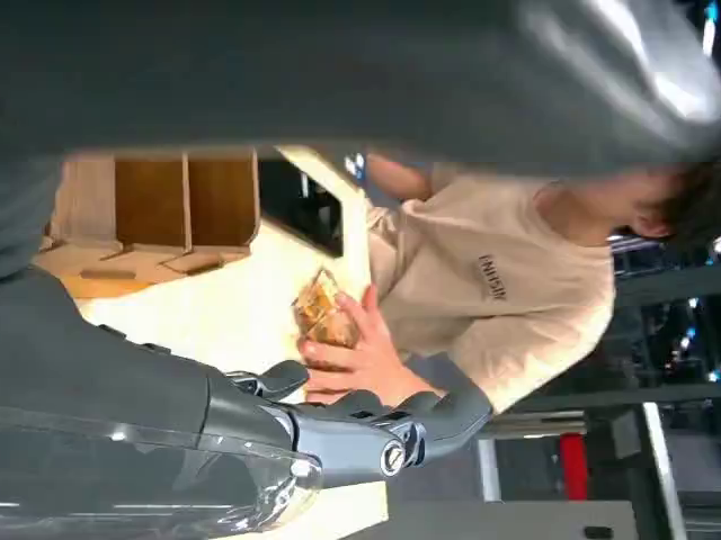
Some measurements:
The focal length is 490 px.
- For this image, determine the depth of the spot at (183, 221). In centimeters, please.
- 23.8 centimeters.
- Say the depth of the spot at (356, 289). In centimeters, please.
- 64.5 centimeters.
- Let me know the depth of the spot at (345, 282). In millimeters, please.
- 613 millimeters.
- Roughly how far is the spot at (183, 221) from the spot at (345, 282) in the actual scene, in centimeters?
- 38.3 centimeters.
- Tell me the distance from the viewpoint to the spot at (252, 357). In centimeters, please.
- 43.4 centimeters.
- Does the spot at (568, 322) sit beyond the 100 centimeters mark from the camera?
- No.
